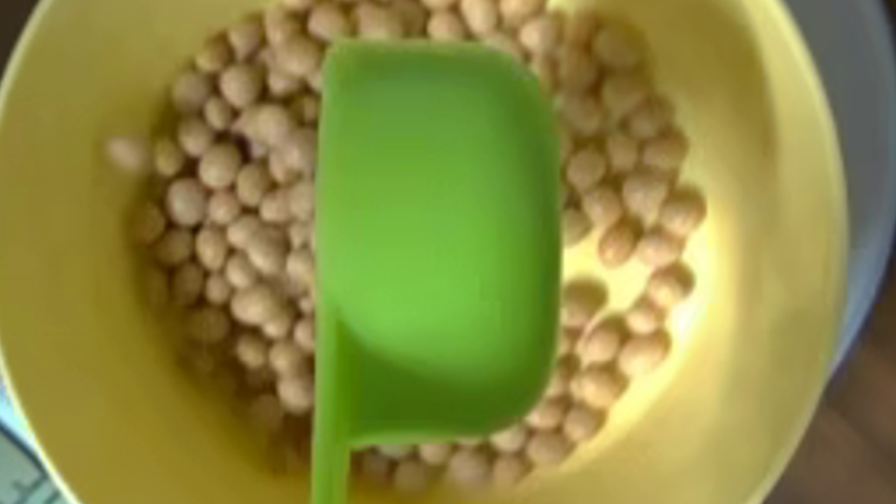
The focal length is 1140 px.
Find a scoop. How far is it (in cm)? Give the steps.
Pixel: (435, 162)
Endpoints: (318, 369), (549, 375)
Apparent size = sqrt((549 - 318)^2 + (375 - 369)^2) = 231 px
Actual size ≈ 2.3 cm
Depth = focal length * actual size / apparent size = 1140 * 2.3 / 231 = 11.4 cm
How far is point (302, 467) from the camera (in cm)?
19.5
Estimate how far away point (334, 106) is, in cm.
11.1
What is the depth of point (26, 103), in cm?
16.5
